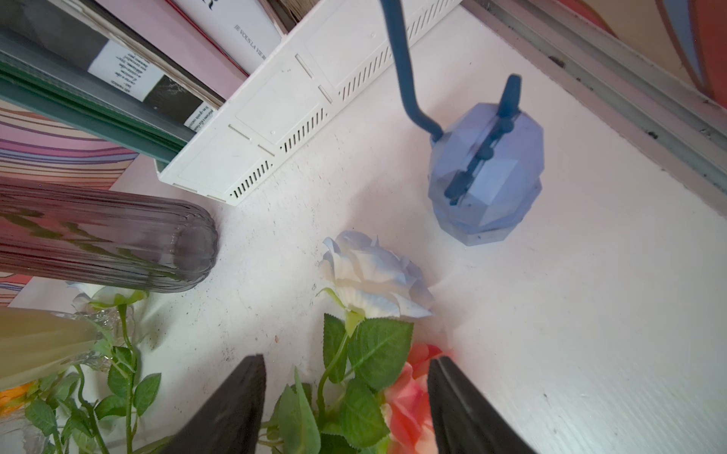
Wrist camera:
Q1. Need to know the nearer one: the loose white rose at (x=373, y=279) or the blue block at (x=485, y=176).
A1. the blue block

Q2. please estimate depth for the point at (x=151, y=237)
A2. 0.256 m

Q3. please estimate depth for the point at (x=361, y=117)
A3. 0.262 m

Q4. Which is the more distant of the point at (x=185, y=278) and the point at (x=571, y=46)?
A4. the point at (x=185, y=278)

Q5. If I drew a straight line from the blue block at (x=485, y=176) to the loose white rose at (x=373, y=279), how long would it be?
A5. 0.093 m

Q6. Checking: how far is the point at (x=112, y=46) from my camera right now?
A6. 0.179 m

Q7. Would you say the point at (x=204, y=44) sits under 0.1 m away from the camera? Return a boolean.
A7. false

